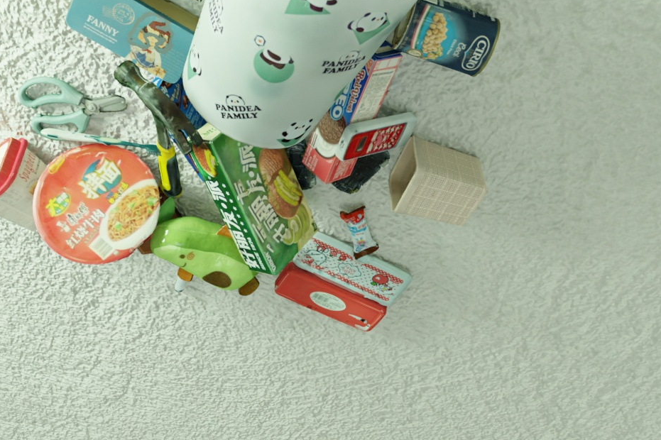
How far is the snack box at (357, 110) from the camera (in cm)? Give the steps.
Edges: (385, 42), (324, 183)
True span ≈ 21.1 cm
Span in pixels = √((385 - 324)² + (183 - 42)²) = 154 px
Focal length ≈ 650 px
Depth = focal length × true span / span in pixels = 650 × 21.1 / 154 = 89.1 cm
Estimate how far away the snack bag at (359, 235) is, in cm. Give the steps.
Edges: (352, 210), (368, 254)
True span ≈ 7.7 cm
Span in pixels = √((368 - 352)² + (254 - 210)²) = 47 px
Depth = focal length × true span / span in pixels = 650 × 7.7 / 47 = 106.5 cm
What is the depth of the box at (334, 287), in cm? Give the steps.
Edges: (293, 257), (392, 302)
True span ≈ 18.9 cm
Span in pixels = √((392 - 293)² + (302 - 257)²) = 109 px
Depth = focal length × true span / span in pixels = 650 × 18.9 / 109 = 112.7 cm
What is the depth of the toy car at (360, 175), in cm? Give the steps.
Edges: (341, 191), (384, 151)
True span ≈ 8.7 cm
Span in pixels = √((384 - 341)² + (191 - 151)²) = 59 px
Depth = focal length × true span / span in pixels = 650 × 8.7 / 59 = 95.8 cm
